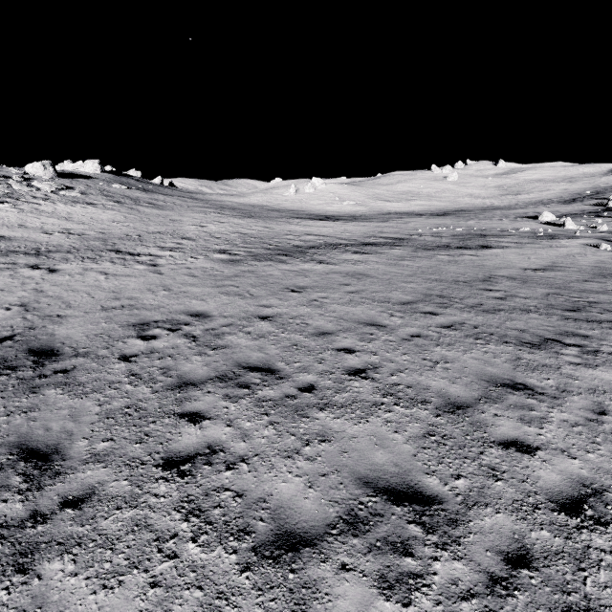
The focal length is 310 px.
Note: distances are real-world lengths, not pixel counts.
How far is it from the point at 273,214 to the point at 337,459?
131 ft

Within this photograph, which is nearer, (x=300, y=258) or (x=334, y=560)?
(x=334, y=560)

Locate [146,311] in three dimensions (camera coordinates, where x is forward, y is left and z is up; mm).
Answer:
(10812, 5626, -186)

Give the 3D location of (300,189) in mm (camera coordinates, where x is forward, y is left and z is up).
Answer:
(72125, 1240, 27385)

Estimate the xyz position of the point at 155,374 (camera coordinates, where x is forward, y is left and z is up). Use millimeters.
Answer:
(7207, 3547, -1610)

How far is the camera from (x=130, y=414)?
595 cm

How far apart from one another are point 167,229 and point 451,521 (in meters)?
28.4

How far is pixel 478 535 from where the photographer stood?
12.8 ft

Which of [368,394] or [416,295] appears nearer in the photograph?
[368,394]

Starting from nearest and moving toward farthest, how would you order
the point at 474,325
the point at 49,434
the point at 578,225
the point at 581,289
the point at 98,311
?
the point at 49,434, the point at 474,325, the point at 98,311, the point at 581,289, the point at 578,225

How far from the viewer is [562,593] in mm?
3352

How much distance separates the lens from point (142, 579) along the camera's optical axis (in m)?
3.46

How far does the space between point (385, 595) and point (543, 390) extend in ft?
18.3

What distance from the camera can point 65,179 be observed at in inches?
1700

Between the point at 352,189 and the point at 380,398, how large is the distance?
7284 cm

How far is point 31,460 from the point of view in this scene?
4.95 metres

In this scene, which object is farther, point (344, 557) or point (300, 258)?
point (300, 258)

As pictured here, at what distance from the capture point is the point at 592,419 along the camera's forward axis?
19.1 ft

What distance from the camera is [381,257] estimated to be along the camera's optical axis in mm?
18547

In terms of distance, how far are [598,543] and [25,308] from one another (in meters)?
15.8

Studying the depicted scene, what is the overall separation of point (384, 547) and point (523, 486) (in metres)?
2.40

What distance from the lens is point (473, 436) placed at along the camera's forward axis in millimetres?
5434

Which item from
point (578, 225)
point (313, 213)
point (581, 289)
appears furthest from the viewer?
point (313, 213)
